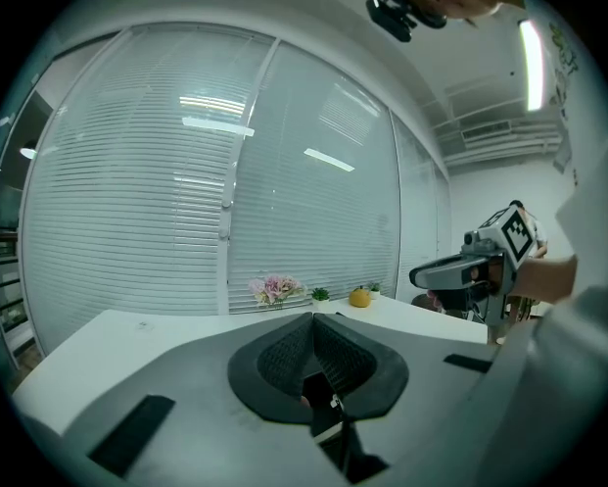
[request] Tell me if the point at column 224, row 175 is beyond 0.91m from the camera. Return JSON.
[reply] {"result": false}
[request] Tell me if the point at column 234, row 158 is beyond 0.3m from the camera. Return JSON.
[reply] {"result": true}
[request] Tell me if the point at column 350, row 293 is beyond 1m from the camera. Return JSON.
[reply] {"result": false}
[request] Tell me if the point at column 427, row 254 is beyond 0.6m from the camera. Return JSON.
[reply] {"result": true}
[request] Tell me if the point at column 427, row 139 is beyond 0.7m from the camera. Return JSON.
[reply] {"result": true}
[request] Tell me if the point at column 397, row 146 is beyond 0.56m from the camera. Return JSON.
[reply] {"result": true}
